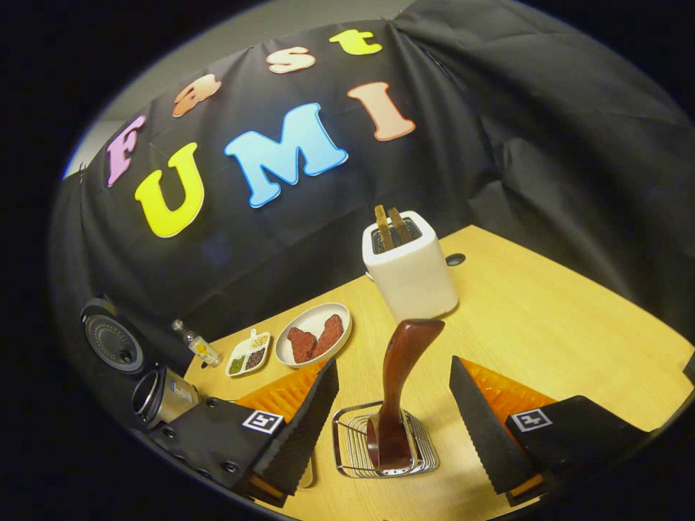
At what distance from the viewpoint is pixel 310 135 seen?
0.688 meters

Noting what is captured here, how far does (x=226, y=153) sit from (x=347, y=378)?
33.28 inches

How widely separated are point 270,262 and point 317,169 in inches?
15.31

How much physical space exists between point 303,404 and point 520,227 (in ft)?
2.883

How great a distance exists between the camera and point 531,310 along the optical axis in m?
0.273

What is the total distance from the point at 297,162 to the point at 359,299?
54.4cm

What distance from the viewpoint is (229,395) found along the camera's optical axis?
16.63 inches

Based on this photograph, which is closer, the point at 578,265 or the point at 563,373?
the point at 563,373

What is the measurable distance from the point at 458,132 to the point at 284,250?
811 millimetres

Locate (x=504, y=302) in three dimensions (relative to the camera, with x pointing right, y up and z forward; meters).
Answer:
(0.263, -0.081, 0.324)

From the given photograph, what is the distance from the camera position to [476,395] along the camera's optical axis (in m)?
0.081

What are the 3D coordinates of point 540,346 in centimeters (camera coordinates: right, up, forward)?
(25.3, -13.4, 21.1)

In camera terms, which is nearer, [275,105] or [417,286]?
[417,286]

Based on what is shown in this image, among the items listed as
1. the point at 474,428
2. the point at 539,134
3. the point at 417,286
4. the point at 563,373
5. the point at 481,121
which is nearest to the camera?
the point at 474,428

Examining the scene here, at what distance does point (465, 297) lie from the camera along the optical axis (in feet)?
1.279

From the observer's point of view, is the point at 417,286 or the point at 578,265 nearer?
the point at 417,286

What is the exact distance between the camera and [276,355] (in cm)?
45.0

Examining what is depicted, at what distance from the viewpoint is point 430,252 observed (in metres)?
0.324

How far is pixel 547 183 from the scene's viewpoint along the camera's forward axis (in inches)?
19.29

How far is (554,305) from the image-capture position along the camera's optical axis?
249 millimetres

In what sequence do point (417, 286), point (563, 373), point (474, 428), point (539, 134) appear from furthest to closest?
point (539, 134), point (417, 286), point (563, 373), point (474, 428)

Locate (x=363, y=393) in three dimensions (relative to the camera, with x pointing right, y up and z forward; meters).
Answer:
(0.015, -0.233, 0.306)

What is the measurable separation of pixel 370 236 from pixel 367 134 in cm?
52.4
